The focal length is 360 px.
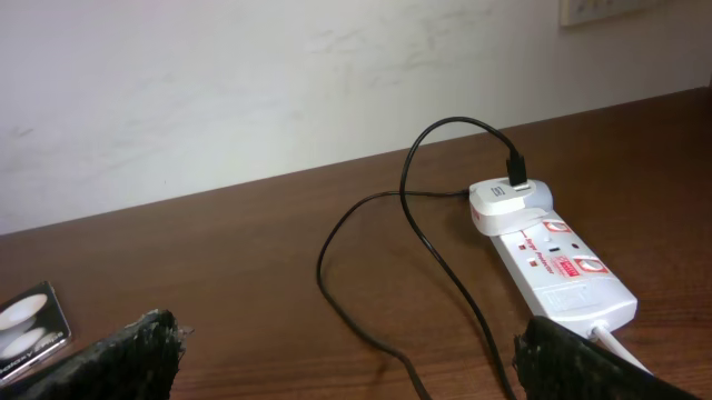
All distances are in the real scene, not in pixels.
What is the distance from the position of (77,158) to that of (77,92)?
0.395 ft

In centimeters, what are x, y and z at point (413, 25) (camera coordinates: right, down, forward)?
(8.9, -25.8, 53.3)

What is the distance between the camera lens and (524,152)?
1.708 ft

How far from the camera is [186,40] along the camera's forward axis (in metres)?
0.54

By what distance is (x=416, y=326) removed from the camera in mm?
305

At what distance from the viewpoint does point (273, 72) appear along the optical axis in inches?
22.23

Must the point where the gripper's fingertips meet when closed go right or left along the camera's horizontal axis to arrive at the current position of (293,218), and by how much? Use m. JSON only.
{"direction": "left", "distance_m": 0.083}

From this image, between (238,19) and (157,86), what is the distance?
0.565 ft

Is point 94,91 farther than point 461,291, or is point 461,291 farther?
point 94,91

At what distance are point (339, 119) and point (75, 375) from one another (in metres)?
0.56

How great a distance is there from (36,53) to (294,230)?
1.603ft

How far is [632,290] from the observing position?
286 mm

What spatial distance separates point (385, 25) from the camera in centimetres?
53.3

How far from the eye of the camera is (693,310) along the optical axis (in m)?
0.26

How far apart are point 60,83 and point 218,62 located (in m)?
0.26

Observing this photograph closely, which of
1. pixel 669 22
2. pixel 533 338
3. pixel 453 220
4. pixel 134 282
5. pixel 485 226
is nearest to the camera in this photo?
pixel 533 338

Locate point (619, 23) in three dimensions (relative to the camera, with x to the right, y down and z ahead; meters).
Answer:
(0.396, -0.261, 0.532)

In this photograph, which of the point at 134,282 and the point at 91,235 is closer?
the point at 134,282

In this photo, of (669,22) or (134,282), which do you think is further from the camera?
(669,22)

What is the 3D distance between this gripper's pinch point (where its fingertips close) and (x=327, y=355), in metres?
0.23

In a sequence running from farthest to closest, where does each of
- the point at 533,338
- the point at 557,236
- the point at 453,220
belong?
the point at 453,220 > the point at 557,236 > the point at 533,338

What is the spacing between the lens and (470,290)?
325 millimetres

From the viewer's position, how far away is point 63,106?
58.4cm

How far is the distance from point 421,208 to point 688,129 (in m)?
0.38

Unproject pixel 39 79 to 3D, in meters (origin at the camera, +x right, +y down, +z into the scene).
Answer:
(-0.494, -0.188, 0.564)

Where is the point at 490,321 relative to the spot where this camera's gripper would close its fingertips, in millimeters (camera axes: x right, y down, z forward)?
(112, 65, 198)

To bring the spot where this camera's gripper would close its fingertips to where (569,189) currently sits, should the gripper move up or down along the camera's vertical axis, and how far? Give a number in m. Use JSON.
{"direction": "up", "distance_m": 0.046}
